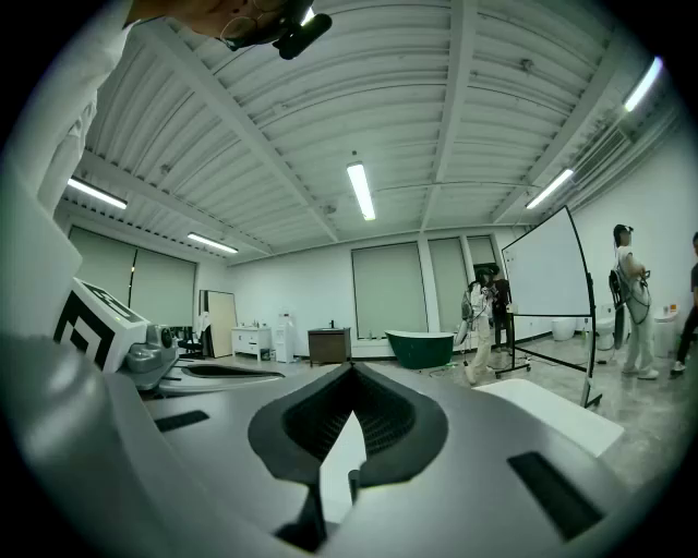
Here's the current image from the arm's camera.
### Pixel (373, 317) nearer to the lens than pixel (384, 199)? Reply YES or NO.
NO

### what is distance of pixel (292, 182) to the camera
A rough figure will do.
~3.3 m

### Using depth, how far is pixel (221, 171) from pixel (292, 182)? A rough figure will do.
~1.8 m

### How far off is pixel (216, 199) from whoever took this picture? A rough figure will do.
~3.6 m

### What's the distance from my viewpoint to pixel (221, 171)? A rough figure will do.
~2.9 m

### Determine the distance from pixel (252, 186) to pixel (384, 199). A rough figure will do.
~3.5 m

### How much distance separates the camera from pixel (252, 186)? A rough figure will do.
~3.5 m

